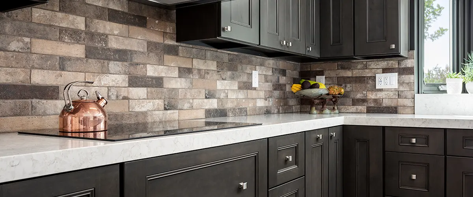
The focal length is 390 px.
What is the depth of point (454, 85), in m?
3.15
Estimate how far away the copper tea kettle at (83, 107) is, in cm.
144.4
